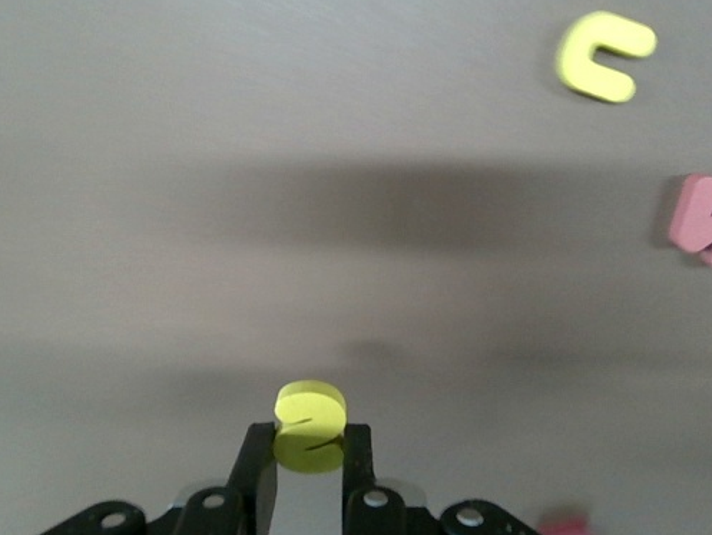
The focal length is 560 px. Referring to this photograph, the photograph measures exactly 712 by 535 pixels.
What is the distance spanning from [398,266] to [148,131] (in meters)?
0.100

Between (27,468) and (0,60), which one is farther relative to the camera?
(27,468)

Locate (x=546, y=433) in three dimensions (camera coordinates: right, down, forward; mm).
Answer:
(74, 65, 220)

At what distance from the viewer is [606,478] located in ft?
0.741

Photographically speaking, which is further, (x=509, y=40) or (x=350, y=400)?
(x=350, y=400)

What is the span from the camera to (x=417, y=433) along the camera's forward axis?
22.3 cm

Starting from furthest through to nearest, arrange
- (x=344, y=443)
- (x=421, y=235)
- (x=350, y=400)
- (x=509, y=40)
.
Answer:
(x=350, y=400) > (x=421, y=235) > (x=509, y=40) > (x=344, y=443)

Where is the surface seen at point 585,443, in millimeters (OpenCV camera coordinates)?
(90, 69, 221)

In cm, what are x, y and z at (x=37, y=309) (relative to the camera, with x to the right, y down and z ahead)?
(-12.4, 1.6, 21.2)

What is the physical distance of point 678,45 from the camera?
17.3 cm

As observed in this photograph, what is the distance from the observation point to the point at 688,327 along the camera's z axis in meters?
0.204

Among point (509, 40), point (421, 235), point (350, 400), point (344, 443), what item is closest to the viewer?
point (344, 443)

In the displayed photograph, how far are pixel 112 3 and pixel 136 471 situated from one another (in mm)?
183

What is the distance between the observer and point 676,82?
17.7 centimetres

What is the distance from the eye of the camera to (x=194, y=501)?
119 millimetres

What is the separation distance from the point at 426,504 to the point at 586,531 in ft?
0.223

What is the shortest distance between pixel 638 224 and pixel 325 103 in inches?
4.51

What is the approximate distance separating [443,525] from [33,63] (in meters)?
0.189

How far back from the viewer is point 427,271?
20.1cm

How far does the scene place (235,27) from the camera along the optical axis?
6.94 inches

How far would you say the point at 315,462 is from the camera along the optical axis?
5.99 inches

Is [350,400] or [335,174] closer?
[335,174]

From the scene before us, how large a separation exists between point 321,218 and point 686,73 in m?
0.127
